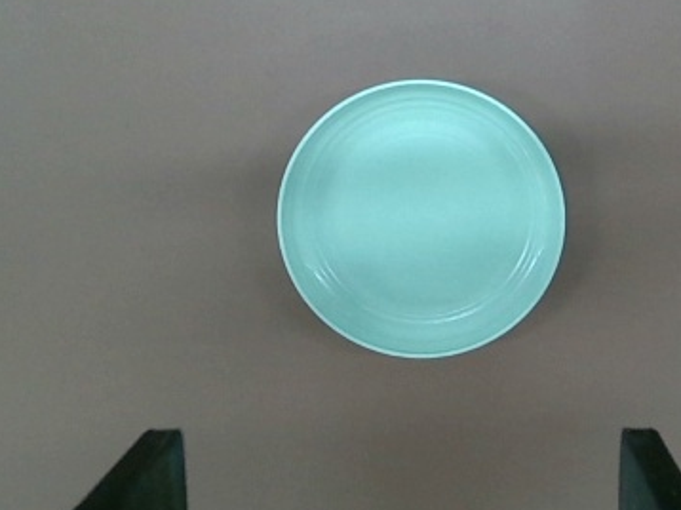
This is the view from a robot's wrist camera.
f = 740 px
How far from the tips of my gripper is the green plate at (421, 219), in mm? Just the number.
363

